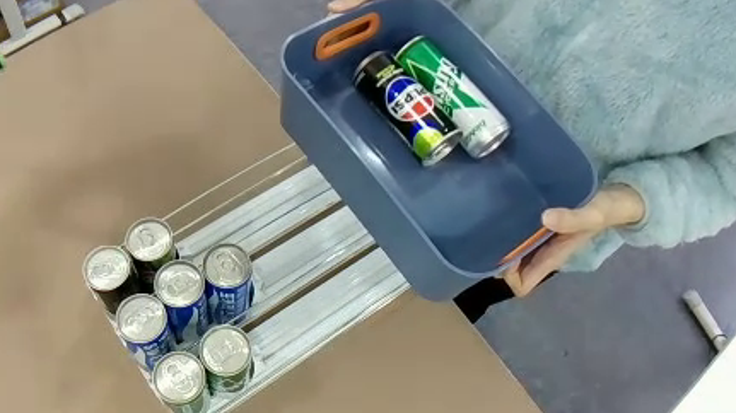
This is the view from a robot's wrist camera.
[request] Is the black can at pixel <400, 98> more than 11 centimetres wide? Return JSON.
[reply] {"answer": false}
[request] Tell me whether the black can at pixel <400, 98> needs to go down or up in the image to reach the blue plastic tub at pixel <458, 221>. Return JSON.
[reply] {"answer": "down"}
[request] Work out the camera-relative left/right, up/down and forward/back move that takes the green can at pixel <484, 128> to the spot where the blue plastic tub at pixel <458, 221> is. In cm, please. Positive means left and up and forward. Return JSON.
[reply] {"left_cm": 2.4, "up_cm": -9.2, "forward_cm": 2.4}
